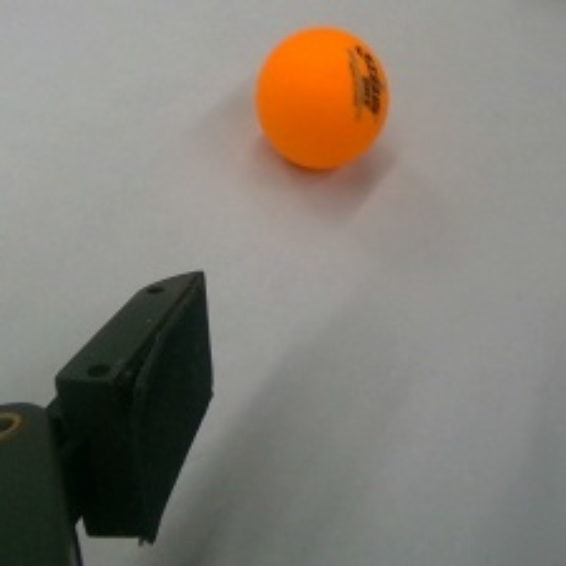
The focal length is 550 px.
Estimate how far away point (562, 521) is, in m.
0.140
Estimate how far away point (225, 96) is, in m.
0.187
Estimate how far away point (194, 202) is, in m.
0.165
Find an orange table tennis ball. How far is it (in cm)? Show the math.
Pixel: (323, 84)
Edge pixels: (257, 98), (388, 98)
Apparent size = 388 - 257 = 131 px
Real size: about 3.8 cm
Distance from the camera = focal length * real size / apparent size = 550 * 3.8 / 131 = 16.0 cm
